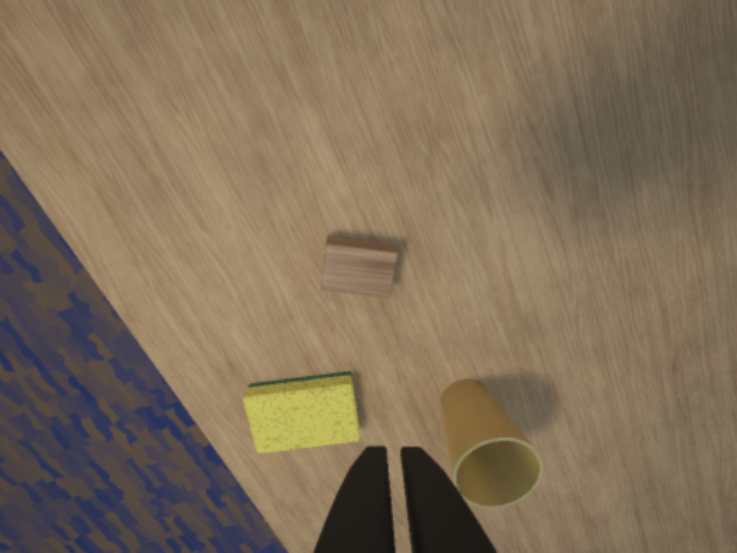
how about the sponge seen at [303, 412], is it farther than 200 millimeters from the camera
Yes.
How far into the scene is the block seen at [359, 267], counting from the camera? I need it in millimeters.
About 326 millimeters.
Judging from the image, how far is point [612, 291] from the cup seen at [493, 462]? I need it in millimeters.
About 202 millimeters.
Let me know the depth of point [609, 66]. I need it in millimeters.
About 312 millimeters.
Point [294, 340] from the sponge seen at [303, 412], distance? I need it in millimeters.
About 70 millimeters.
What distance is point [259, 530] from the camera at? I need it in millimeters.
About 1348 millimeters.
Please compute the straight-line distance between point [410, 49] and the block seen at [359, 267]. I need it in millimeters.
About 175 millimeters.
Where along the depth axis is the cup seen at [493, 462], counting from the camera? I need it in millimeters.
About 368 millimeters.
